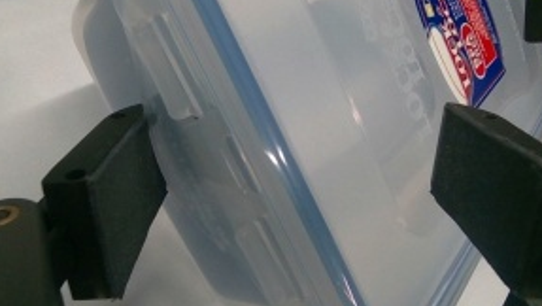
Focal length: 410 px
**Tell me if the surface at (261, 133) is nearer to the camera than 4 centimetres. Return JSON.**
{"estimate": false}

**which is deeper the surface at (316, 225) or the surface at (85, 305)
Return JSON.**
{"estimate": "surface at (85, 305)"}

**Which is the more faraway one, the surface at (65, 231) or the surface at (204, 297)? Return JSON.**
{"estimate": "surface at (204, 297)"}

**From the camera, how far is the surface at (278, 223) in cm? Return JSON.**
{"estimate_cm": 8.0}

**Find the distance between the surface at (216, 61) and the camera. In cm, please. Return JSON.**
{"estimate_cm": 7.2}

